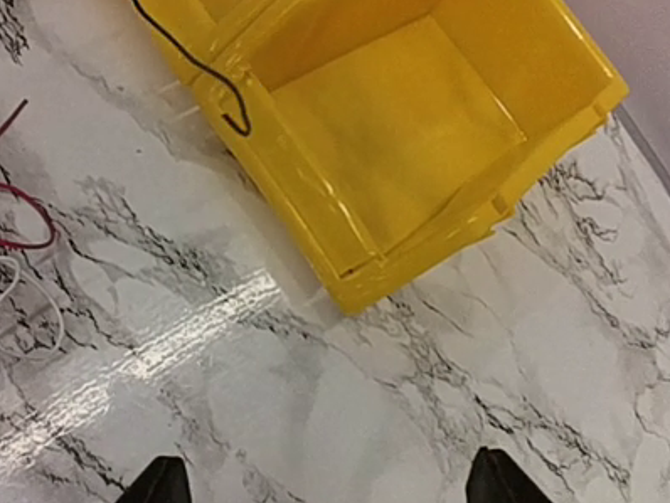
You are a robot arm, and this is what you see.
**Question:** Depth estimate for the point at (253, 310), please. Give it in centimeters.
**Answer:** 25 cm.

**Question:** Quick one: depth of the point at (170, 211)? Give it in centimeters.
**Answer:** 25 cm.

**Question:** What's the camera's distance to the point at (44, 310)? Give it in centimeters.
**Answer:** 22 cm.

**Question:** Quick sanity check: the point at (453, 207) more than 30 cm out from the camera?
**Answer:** No.

